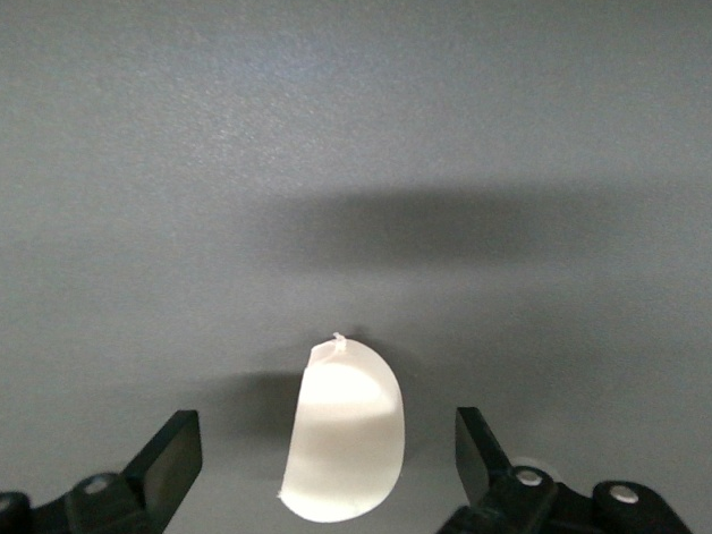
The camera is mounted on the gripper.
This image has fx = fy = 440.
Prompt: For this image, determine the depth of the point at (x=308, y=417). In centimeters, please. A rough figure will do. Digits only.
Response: 16

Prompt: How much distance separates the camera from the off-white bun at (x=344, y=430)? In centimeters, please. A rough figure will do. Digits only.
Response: 16

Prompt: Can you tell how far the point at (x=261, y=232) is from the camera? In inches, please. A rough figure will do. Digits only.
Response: 7

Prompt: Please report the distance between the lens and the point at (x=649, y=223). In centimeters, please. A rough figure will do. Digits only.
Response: 17

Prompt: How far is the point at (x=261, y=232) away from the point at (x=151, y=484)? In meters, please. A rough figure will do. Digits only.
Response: 0.09

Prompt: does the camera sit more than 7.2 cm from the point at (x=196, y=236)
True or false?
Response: true

